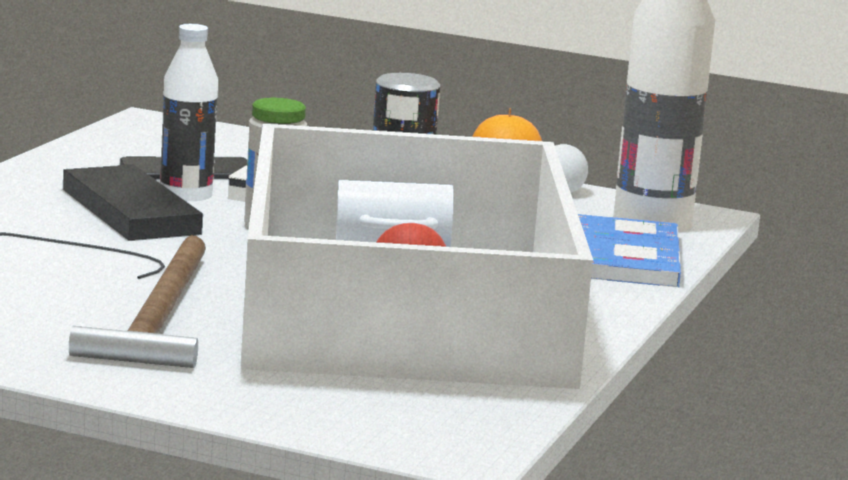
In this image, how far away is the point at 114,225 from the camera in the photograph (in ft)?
7.799

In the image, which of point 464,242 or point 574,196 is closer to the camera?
point 464,242

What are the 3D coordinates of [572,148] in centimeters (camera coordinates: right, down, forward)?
(16.9, -10.4, 262.2)

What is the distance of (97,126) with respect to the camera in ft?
9.100

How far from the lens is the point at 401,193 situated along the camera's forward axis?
2.281m

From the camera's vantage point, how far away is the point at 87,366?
199.7cm

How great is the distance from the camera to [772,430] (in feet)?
13.473

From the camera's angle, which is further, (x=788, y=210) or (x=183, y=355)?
(x=788, y=210)

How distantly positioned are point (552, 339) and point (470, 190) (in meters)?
0.393

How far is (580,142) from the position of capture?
5.983m

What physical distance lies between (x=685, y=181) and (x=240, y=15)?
4.802 m

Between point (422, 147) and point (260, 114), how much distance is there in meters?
0.171

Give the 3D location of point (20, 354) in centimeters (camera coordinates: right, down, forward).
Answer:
(-35.3, 10.0, 201.3)

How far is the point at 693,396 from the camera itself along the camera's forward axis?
13.918ft

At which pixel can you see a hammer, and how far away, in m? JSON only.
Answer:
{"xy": [148, 321], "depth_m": 2.047}

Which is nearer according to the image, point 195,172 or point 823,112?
point 195,172

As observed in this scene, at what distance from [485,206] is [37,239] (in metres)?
0.460

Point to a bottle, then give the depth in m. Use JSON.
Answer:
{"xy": [189, 118], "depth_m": 2.472}

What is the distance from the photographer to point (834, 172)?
5883mm
